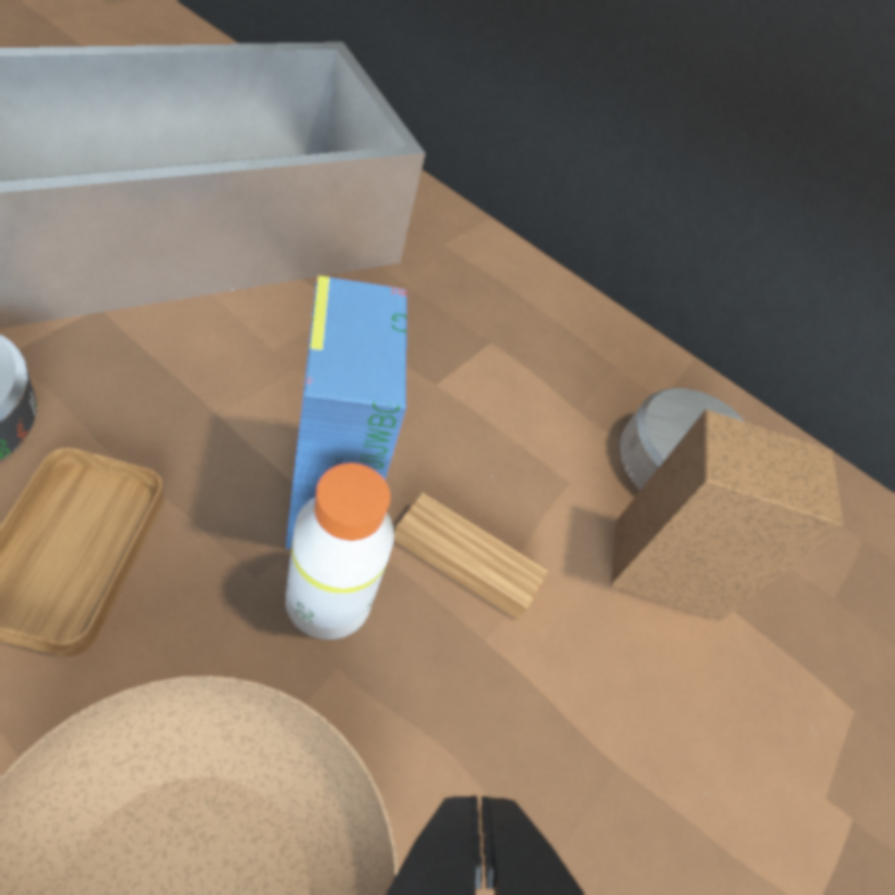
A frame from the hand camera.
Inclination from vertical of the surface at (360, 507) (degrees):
90
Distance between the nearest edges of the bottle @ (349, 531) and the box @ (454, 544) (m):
0.028
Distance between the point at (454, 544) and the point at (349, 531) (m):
0.111
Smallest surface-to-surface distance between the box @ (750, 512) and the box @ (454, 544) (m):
0.044
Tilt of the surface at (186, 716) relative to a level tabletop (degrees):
54
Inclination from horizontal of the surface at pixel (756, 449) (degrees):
0
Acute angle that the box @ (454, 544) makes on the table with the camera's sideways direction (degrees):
30
